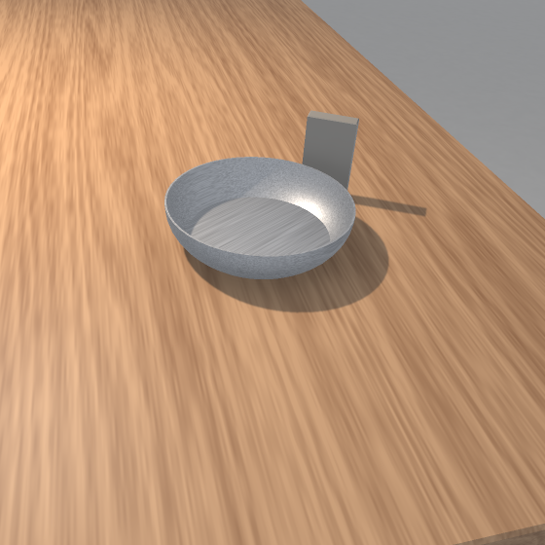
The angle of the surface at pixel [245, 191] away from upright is 42°.
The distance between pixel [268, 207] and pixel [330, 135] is 75mm.
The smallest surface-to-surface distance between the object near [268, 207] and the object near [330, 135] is 8mm.
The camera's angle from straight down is 53°.
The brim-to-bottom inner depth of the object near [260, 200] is 29mm.
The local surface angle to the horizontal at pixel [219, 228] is 0°.
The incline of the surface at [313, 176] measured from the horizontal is 82°.
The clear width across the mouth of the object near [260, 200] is 135mm.
